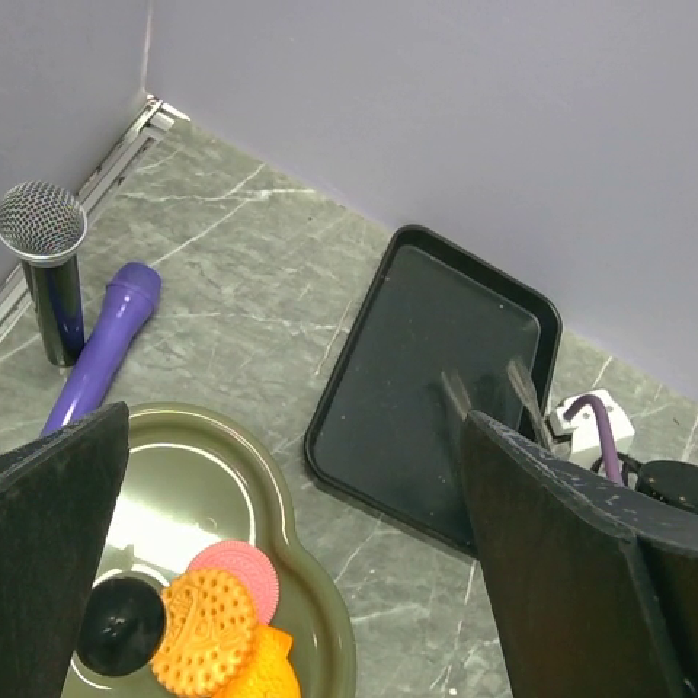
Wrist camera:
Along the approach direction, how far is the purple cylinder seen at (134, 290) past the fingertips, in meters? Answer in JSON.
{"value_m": 0.297}
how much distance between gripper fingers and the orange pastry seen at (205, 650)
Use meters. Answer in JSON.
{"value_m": 0.129}
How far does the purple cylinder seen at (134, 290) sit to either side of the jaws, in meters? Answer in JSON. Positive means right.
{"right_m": -0.166}
